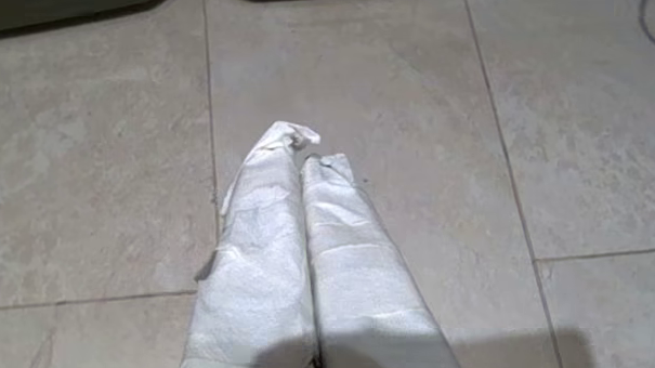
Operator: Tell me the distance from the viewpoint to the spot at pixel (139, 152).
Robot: The camera is 32.2 inches from the spot at pixel (139, 152).
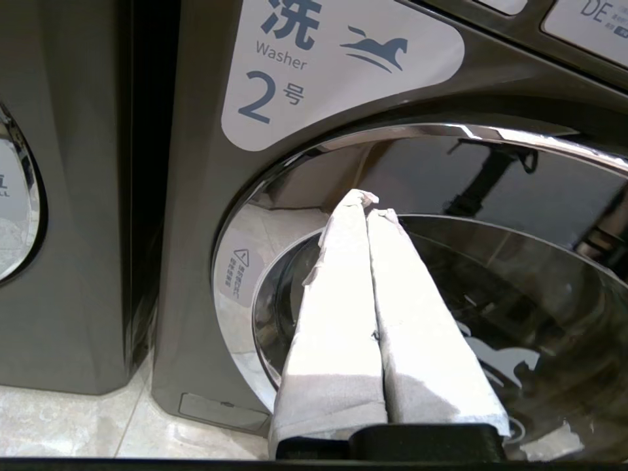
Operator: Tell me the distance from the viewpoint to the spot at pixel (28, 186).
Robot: The camera is 16.4 inches from the spot at pixel (28, 186).
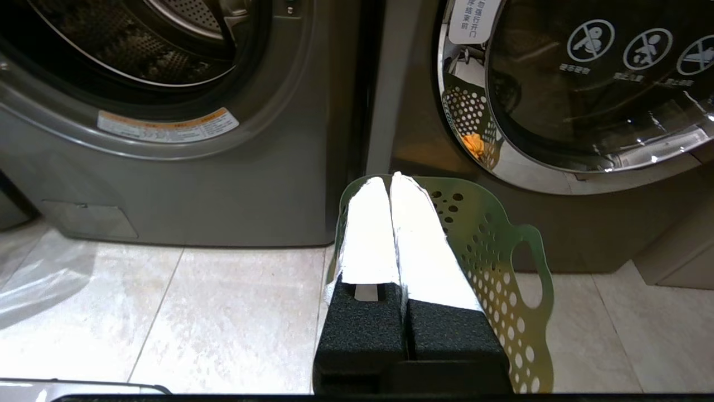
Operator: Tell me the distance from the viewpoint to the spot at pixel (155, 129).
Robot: The camera is 25.3 inches from the spot at pixel (155, 129).
